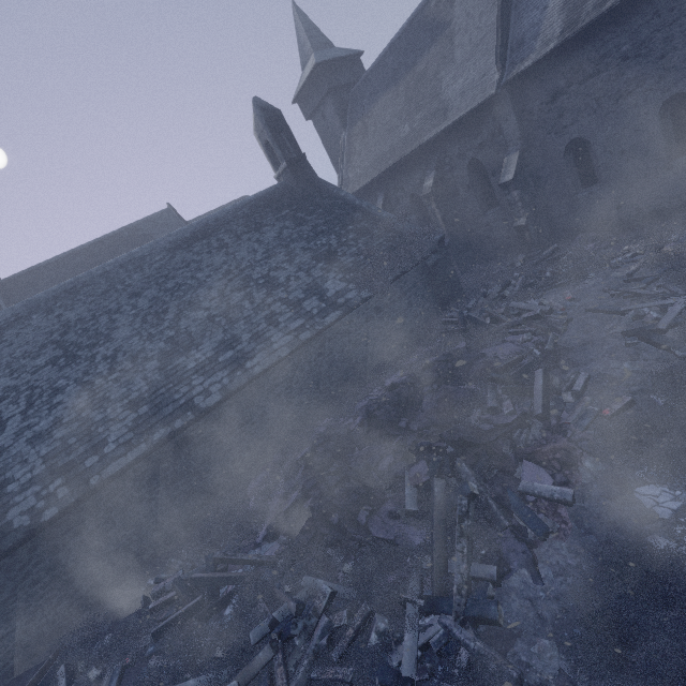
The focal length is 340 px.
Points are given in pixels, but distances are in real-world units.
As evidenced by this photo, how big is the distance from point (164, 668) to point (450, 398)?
817 centimetres

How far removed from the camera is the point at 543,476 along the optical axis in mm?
6156

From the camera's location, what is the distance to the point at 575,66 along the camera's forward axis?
11.9m

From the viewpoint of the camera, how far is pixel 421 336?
45.3ft

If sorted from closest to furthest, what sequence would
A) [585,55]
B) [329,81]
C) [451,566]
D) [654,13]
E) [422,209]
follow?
[451,566] → [654,13] → [585,55] → [422,209] → [329,81]

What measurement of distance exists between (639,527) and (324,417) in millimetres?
9118

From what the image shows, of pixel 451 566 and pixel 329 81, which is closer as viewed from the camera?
pixel 451 566

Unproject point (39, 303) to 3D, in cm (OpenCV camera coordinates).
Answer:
(-1203, -155, 1358)

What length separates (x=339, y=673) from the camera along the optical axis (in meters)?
4.83

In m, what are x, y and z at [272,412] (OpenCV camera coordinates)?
(-2.42, 2.38, 11.81)

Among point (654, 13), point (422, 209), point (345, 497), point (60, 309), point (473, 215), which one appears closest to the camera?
point (345, 497)

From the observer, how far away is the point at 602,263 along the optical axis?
1202 cm

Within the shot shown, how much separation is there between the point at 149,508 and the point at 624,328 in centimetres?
1387

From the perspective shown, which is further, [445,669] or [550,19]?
[550,19]

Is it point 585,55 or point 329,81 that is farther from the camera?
point 329,81

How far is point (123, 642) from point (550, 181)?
66.6 ft

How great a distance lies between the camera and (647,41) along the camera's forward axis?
10336 millimetres

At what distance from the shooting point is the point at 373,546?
6.43 meters

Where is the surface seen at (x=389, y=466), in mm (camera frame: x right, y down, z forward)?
(1080, 2866, 7941)

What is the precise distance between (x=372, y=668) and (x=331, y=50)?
31577 mm

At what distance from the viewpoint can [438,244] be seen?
14.7m

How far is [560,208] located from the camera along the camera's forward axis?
48.4 ft

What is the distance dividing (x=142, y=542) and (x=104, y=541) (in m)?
0.95
